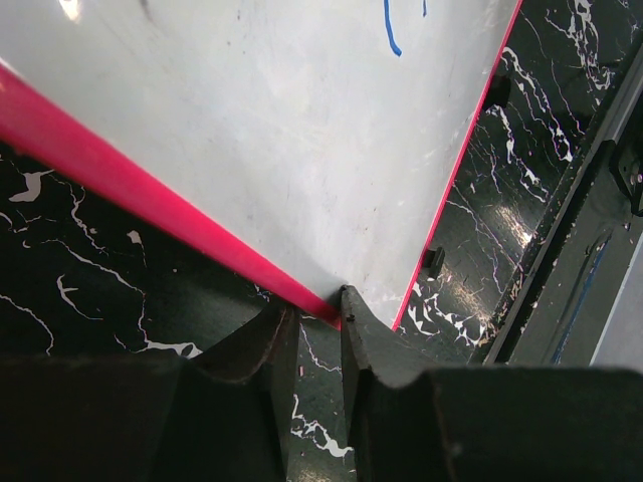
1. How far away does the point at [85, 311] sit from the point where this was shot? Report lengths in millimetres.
That's 185 mm.
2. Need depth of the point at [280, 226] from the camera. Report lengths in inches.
About 3.8 in from the camera.
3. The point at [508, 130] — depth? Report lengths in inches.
13.4 in or so.
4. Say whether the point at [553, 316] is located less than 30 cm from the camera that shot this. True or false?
False.
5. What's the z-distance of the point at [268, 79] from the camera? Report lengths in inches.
Close to 3.1 in.
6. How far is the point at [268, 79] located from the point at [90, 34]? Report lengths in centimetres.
Roughly 3.6 cm.
